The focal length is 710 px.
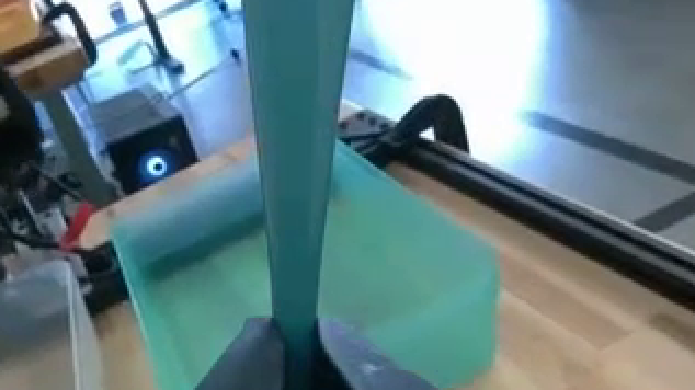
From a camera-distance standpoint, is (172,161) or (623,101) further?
(623,101)

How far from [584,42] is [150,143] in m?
1.83

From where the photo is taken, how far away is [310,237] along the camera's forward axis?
4.01 inches

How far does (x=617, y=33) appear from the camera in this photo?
2952mm

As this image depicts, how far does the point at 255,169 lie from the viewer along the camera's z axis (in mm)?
575

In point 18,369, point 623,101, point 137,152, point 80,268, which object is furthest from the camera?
point 623,101

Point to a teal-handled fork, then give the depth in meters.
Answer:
(292, 86), 0.094 meters

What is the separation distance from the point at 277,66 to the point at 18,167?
30.8cm

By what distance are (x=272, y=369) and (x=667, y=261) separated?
0.39 meters

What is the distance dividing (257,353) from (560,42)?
312.2 centimetres

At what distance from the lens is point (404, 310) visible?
457 mm

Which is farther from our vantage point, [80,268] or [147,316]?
[80,268]

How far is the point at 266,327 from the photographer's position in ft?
0.33

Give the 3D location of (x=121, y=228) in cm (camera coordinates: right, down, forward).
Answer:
(-17.2, 2.5, 52.5)

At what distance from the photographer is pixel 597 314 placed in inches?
16.54

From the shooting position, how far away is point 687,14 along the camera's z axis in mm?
2923

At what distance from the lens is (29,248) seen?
0.56m

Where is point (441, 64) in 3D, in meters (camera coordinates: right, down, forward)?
(0.386, -0.554, 3.180)
